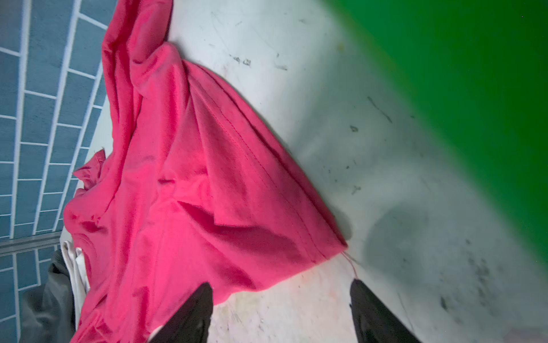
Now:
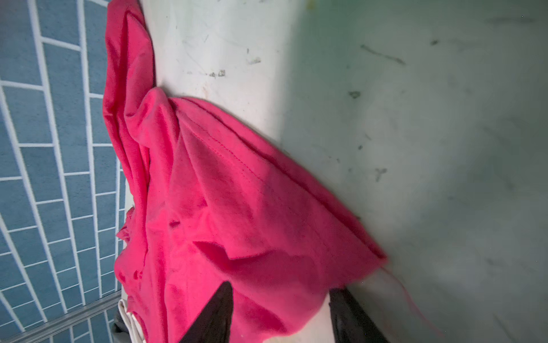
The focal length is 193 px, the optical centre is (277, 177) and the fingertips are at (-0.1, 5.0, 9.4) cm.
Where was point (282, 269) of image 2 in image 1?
[263, 242]
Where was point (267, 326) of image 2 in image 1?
[239, 283]
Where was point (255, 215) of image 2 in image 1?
[249, 194]
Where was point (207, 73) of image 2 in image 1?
[232, 55]
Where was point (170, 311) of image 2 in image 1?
[136, 259]
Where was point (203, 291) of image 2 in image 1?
[176, 247]
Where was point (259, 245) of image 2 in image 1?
[247, 219]
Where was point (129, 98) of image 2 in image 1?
[139, 44]
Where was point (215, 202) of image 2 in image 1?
[216, 173]
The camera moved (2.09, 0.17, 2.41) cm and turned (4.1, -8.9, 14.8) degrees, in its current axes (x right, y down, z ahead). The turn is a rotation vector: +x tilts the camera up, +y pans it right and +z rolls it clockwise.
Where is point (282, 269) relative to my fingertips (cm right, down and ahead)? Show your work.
Match in image 1: (263, 242)
Lens distortion: small
With the camera's turn undone = (263, 242) rotated by (-4.1, 8.9, -14.8) degrees = (312, 256)
Shift in x = 312 − 282 = 30 px
Pixels from centre = 312 − 277 = 35 px
Depth = (focal length × move right − pixels from centre × move ahead) / shift = (193 × 2.09 − 35 × 2.41) / 30 = (403.37 − 84.35) / 30 = 319.02 / 30 = 10.6 cm
Right of the camera ≈ 0.2 cm
Down from the camera ≈ 4.7 cm
Offset = (right, down, depth) − fingertips = (0.2, 4.7, 10.6) − (-0.1, 5.0, 9.4) = (0.3, -0.3, 1.2) cm
Between the fingers? maybe
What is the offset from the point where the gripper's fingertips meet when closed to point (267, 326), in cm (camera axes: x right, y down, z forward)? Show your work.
Match in image 1: (239, 283)
Lens distortion: small, but non-square pixels can throw off triangulation
Depth ≈ 11.7 cm
Right of the camera ≈ -0.6 cm
Down from the camera ≈ 8.5 cm
Offset = (right, down, depth) − fingertips = (-0.6, 8.5, 11.7) − (-0.1, 5.0, 9.4) = (-0.5, 3.5, 2.3) cm
Between the fingers? no
